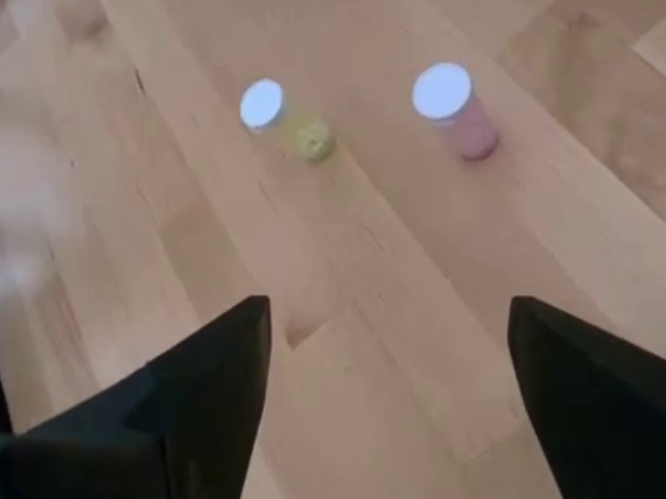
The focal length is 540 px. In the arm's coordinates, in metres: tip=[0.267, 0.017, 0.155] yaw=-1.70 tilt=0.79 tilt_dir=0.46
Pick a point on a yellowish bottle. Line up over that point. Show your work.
Yellowish bottle: at (284, 119)
Spot straight below the gripper: (539, 350)
Offset right in the picture: about -0.107 m
Offset up in the picture: about 0.116 m
Picture right, in the arm's axes = (cos(yaw), sin(yaw)) = (cos(-1.70), sin(-1.70)) = (-0.129, -0.992)
Picture up, in the arm's axes = (-sin(yaw), cos(yaw)) = (0.992, -0.129)
Move = offset right * picture right + offset up * picture up = -0.107 * (-0.129, -0.992) + 0.116 * (0.992, -0.129) = (0.129, 0.091) m
Goal = tip + move = (0.267, 0.017) + (0.129, 0.091) = (0.396, 0.108) m
Length of the move = sqrt(0.129^2 + 0.091^2) = 0.158 m
Lined up to begin with (within 0.02 m)? 0.158 >= 0.02, so no
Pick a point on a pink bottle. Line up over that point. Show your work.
Pink bottle: at (456, 109)
Spot straight below the gripper: (539, 350)
Offset right in the picture: about -0.015 m
Offset up in the picture: about 0.097 m
Picture right, in the arm's axes = (cos(yaw), sin(yaw)) = (cos(-1.70), sin(-1.70)) = (-0.129, -0.992)
Picture up, in the arm's axes = (-sin(yaw), cos(yaw)) = (0.992, -0.129)
Move = offset right * picture right + offset up * picture up = -0.015 * (-0.129, -0.992) + 0.097 * (0.992, -0.129) = (0.098, 0.002) m
Goal = tip + move = (0.267, 0.017) + (0.098, 0.002) = (0.365, 0.019) m
Length of the move = sqrt(0.098^2 + 0.002^2) = 0.098 m
Lined up to begin with (within 0.02 m)? 0.098 >= 0.02, so no
